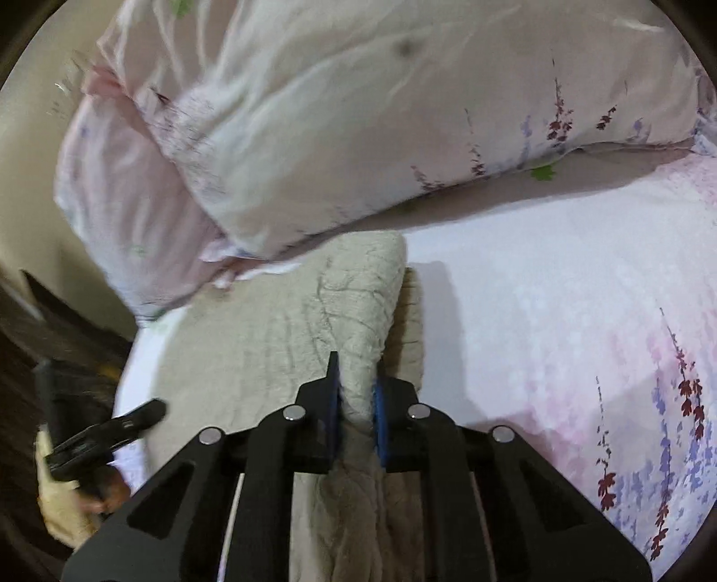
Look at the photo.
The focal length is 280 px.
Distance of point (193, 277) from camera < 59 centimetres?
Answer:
Yes.
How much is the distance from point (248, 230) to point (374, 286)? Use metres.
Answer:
0.166
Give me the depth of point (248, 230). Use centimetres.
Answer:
24.0
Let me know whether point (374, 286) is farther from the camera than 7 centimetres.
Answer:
Yes.
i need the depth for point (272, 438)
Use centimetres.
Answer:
6.5
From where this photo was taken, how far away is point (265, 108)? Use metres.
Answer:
0.135
